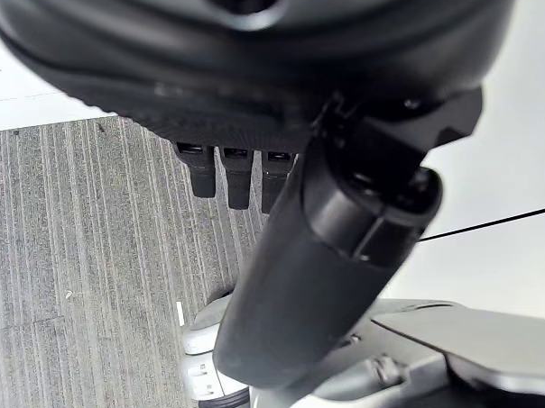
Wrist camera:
<question>Is the spot at pixel [526, 106] farther from the camera than the spot at pixel [482, 237], or is it the other way around?</question>
<answer>The spot at pixel [482, 237].</answer>
<question>Is the spot at pixel [232, 54] located more distant from the camera compared to the spot at pixel [523, 287]?</question>
<answer>No.</answer>
<question>Is the camera closer to the spot at pixel [534, 334] than to the spot at pixel [223, 267]?</question>
<answer>Yes.</answer>
